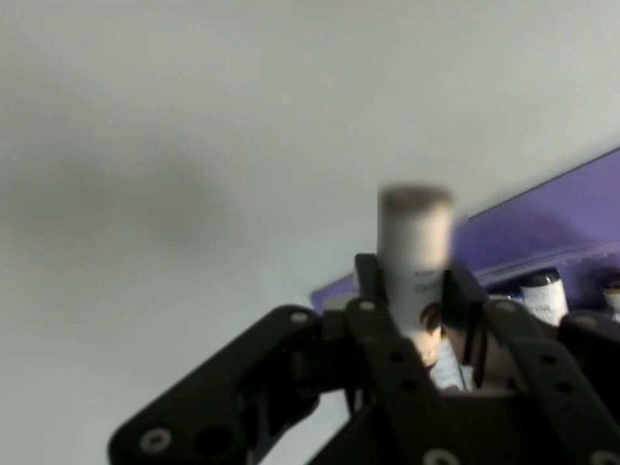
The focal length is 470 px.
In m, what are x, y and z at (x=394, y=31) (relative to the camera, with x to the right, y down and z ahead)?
(0.054, -0.127, 0.299)

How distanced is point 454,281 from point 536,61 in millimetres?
199

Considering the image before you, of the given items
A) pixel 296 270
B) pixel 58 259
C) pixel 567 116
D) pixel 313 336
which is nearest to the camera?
pixel 313 336

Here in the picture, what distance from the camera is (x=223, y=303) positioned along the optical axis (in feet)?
1.143

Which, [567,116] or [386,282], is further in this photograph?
[567,116]

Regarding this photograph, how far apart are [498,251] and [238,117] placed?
0.641 feet

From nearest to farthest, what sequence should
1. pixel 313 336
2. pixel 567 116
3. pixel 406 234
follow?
pixel 313 336
pixel 406 234
pixel 567 116

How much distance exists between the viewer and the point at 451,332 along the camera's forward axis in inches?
6.20

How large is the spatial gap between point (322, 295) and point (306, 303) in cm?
1.3

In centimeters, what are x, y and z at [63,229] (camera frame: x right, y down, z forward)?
(-18.8, -0.2, 36.8)

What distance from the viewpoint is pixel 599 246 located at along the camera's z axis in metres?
0.290

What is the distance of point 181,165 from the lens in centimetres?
34.1

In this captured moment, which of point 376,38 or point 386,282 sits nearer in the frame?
point 386,282

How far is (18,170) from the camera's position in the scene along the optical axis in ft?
1.210

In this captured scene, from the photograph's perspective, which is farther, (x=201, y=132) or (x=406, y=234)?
(x=201, y=132)

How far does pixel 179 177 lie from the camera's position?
13.48 inches

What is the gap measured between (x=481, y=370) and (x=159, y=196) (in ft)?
0.900

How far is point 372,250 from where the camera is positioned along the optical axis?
321 millimetres

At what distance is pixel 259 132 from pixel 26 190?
0.191 m

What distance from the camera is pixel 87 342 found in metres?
0.378

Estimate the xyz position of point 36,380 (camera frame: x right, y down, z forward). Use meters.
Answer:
(-0.223, 0.121, 0.394)

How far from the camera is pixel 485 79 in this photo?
0.292m

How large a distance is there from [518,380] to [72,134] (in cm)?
35.3
